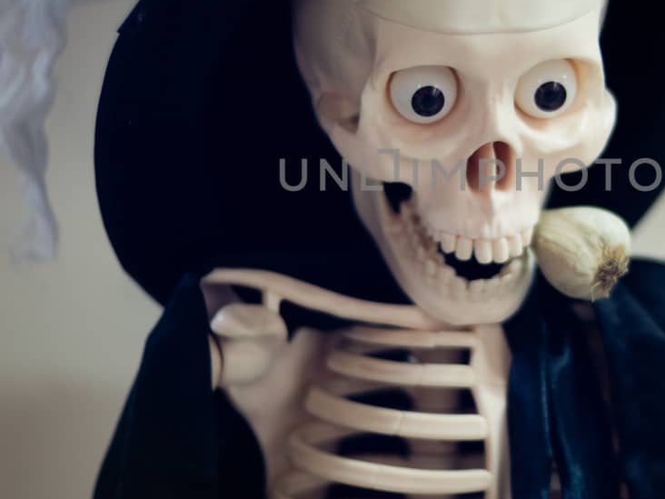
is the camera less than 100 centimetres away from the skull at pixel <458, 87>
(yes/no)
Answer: Yes.
